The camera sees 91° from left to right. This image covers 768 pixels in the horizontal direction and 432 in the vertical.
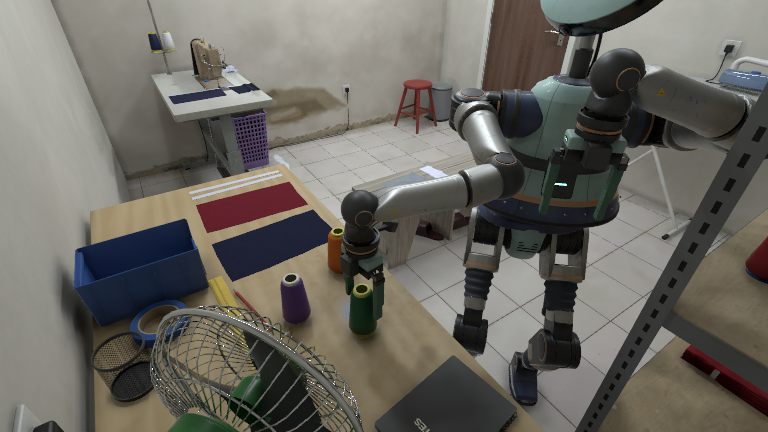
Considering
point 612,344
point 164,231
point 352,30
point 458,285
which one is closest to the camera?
point 164,231

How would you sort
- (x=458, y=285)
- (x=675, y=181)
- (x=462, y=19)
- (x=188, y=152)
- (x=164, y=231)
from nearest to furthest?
(x=164, y=231) < (x=458, y=285) < (x=675, y=181) < (x=188, y=152) < (x=462, y=19)

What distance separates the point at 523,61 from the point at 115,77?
3.13m

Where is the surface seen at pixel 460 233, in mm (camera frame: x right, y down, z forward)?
(493, 113, 2447)

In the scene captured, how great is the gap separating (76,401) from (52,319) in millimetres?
155

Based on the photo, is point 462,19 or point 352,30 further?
point 462,19

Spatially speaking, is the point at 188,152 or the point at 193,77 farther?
the point at 188,152

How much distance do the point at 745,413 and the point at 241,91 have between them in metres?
2.67

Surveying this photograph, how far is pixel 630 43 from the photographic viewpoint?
8.516 ft

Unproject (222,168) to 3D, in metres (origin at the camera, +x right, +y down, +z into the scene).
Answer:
(-1.251, -0.368, 2.941)

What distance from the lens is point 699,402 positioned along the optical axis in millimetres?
966

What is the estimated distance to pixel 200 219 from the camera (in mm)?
1186

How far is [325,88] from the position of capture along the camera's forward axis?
140.74 inches

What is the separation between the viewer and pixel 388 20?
3.60 m

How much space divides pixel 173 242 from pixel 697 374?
1442 millimetres

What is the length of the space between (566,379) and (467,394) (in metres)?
1.14

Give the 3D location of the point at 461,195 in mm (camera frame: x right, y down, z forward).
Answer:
(137, -36, 669)

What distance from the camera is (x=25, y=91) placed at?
106.1 cm

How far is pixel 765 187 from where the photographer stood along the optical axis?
7.332 feet

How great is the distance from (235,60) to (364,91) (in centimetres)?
126.2

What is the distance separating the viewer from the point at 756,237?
33.12 inches

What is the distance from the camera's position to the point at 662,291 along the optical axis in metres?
0.66
